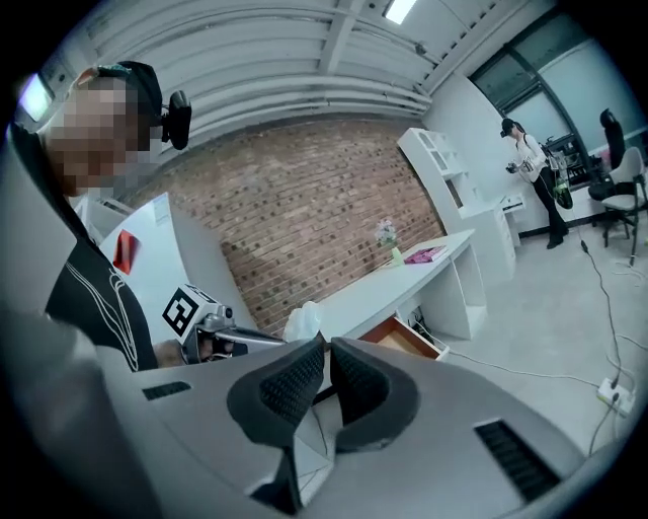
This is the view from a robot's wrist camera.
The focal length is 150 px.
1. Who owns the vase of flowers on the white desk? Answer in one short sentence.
I can't tell who owns it from the photo.
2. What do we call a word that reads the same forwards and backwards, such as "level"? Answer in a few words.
A palindrome
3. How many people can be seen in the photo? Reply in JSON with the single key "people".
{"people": 2}
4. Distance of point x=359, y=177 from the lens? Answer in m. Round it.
1.4 metres.
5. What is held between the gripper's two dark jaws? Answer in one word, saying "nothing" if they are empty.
Nothing
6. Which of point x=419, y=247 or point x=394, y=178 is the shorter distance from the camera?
Point x=419, y=247.
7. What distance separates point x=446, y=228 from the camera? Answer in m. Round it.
1.6 metres.
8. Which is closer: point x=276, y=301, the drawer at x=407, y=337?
The drawer at x=407, y=337.
